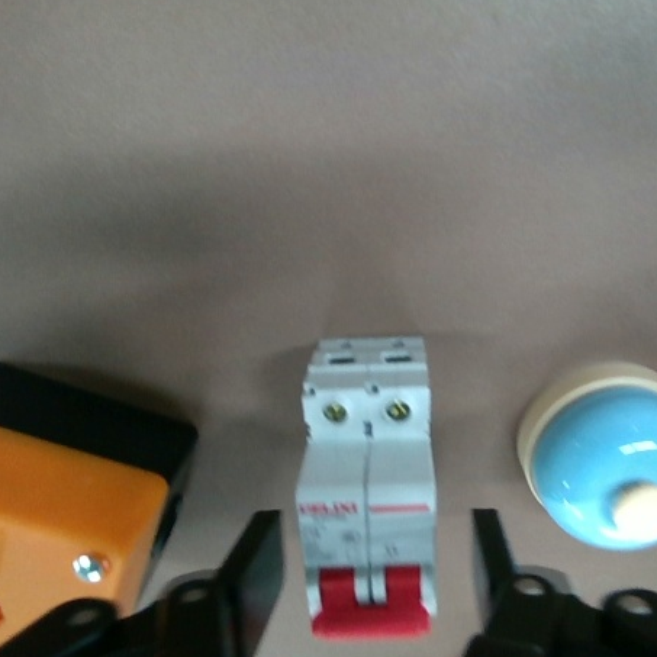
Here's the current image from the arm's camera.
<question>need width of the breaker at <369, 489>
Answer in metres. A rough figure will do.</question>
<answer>roughly 0.04 metres</answer>
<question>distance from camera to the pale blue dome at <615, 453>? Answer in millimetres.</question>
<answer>It's roughly 172 millimetres from the lens.</answer>
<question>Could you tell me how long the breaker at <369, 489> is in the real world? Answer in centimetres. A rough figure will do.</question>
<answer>Estimated 9 centimetres.</answer>
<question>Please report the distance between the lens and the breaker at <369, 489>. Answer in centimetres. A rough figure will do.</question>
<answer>It's roughly 15 centimetres from the lens.</answer>
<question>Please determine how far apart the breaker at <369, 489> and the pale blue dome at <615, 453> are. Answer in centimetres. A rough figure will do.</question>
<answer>roughly 8 centimetres</answer>
